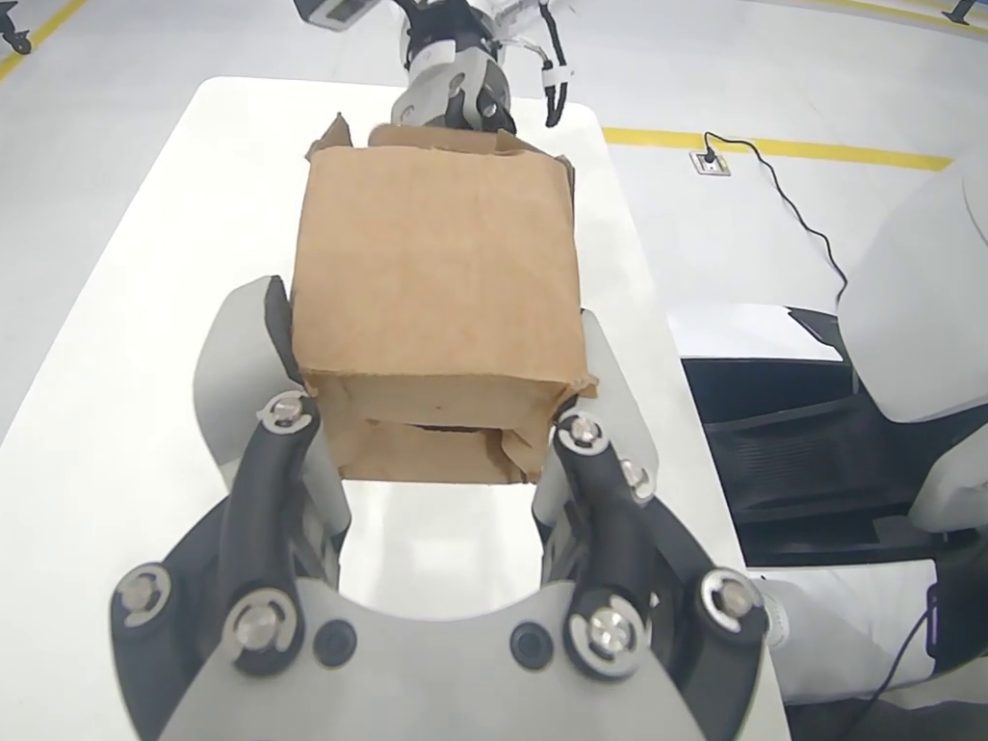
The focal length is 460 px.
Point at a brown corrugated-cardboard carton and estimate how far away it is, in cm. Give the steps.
Pixel: (436, 274)
Endpoints: (292, 297), (579, 305)
Size in pixels = √((579 − 292)² + (305 − 297)²) = 287 px
Physical size ≈ 6.7 cm
Distance from the camera = focal length × physical size ÷ size in pixels = 460 × 6.7 ÷ 287 = 10.7 cm
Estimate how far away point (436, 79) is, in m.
0.28
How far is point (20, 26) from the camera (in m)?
2.08
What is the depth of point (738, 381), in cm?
74.0
